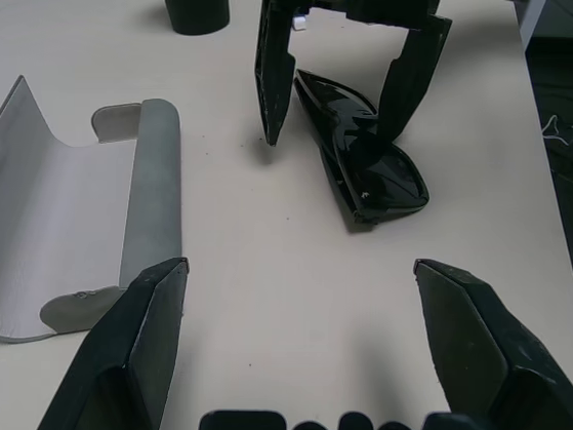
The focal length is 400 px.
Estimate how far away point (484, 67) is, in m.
0.304
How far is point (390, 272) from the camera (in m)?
0.183
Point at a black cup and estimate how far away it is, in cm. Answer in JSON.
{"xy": [195, 17], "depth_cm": 37.9}
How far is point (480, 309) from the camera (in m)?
0.090
